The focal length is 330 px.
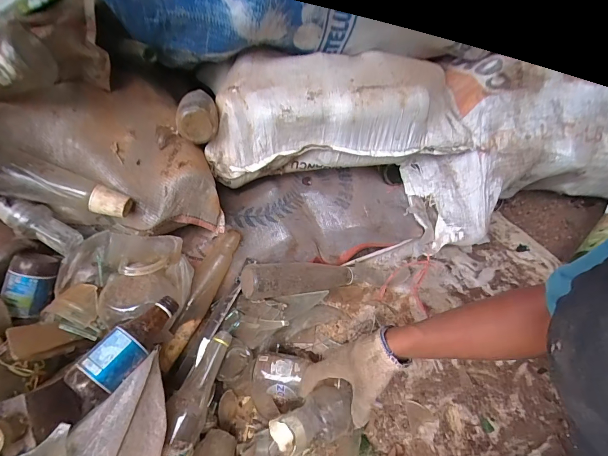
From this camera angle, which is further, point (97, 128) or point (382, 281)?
point (382, 281)

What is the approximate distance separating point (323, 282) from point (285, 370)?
0.176m

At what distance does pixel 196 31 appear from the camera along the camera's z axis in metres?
0.496

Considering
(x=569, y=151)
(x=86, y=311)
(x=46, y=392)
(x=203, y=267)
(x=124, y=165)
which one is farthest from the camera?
(x=569, y=151)

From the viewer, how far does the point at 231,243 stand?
57.6cm

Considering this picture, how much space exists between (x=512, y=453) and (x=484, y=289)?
0.284m

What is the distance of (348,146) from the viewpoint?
1.894 feet

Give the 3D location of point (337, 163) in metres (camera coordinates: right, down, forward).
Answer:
(0.064, -0.123, 0.616)

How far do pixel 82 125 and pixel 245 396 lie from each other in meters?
0.503

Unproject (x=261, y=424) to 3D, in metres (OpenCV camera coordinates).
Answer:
(-0.069, 0.318, 0.527)

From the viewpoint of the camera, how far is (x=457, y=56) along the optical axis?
0.668m

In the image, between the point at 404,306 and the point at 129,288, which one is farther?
the point at 404,306

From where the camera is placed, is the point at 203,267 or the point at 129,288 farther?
the point at 203,267

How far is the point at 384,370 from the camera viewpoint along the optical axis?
444mm

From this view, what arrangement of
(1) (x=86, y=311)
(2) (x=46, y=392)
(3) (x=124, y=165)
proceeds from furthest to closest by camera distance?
(3) (x=124, y=165), (1) (x=86, y=311), (2) (x=46, y=392)

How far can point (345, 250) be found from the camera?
0.711 metres

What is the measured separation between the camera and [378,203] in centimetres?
69.9

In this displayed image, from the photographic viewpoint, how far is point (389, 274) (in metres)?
0.712

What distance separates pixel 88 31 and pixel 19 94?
0.132 meters

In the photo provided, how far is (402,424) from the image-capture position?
1.626 feet

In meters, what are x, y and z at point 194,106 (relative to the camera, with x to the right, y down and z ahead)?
(-0.162, -0.180, 0.483)

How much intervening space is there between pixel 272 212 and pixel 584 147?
0.620 m

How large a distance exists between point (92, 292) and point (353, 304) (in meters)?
0.453
